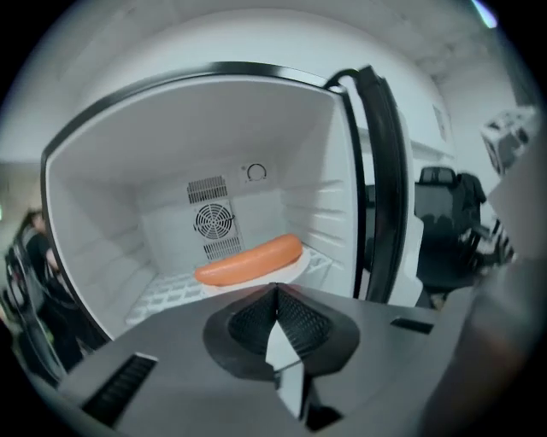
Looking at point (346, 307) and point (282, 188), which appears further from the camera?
point (282, 188)

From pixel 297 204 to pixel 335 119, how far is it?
0.17 m

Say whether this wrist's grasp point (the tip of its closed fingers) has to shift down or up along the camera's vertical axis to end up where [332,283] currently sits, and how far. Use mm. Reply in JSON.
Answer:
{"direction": "down", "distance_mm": 65}

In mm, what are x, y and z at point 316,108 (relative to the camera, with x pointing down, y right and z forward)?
(-140, 55, 131)

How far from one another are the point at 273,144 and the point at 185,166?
19.4cm

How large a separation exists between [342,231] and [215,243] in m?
0.27

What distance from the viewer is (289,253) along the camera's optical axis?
0.589 feet

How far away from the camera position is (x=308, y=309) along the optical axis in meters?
0.07

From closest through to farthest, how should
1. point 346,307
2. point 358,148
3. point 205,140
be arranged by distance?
point 346,307
point 358,148
point 205,140

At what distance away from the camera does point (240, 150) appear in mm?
250

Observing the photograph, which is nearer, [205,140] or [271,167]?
[205,140]

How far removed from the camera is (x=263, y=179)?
1.010 ft

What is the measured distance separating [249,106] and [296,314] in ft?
0.67

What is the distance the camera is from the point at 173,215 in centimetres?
24.9

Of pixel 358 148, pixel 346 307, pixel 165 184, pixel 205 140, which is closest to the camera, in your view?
pixel 346 307

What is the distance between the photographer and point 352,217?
147mm

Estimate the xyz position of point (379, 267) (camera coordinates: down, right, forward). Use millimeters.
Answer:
(67, 144, 140)

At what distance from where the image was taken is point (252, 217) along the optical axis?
1.024 ft

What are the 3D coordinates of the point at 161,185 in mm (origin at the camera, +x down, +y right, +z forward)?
(-73, -252, 231)

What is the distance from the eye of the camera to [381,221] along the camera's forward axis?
0.409ft

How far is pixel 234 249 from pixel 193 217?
0.407 feet

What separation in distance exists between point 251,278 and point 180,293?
13.2cm

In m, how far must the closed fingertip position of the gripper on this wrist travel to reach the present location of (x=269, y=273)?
0.07

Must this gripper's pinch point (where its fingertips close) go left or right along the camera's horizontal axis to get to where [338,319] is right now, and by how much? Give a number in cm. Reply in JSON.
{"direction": "right", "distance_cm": 2.5}

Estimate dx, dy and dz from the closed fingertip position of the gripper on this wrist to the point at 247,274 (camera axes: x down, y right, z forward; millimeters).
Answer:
(25, -45, 60)

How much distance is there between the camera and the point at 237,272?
169 mm

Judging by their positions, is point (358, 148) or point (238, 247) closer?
point (358, 148)
